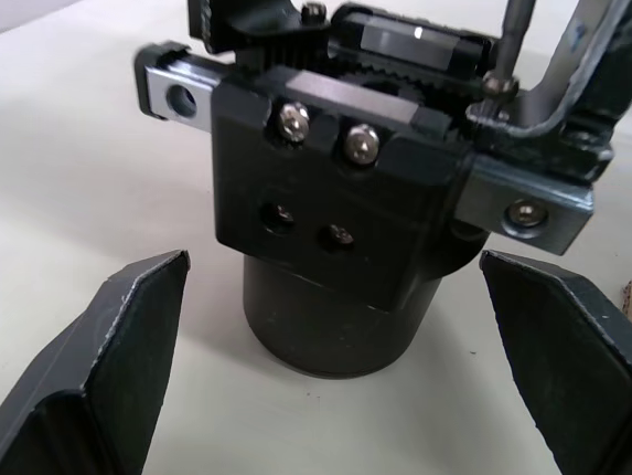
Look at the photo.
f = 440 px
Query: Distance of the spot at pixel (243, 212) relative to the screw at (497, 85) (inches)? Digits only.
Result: 1.7
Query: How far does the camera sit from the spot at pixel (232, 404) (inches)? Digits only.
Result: 3.8
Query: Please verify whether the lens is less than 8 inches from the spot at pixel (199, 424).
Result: Yes
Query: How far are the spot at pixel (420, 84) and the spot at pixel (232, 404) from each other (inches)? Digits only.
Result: 3.1
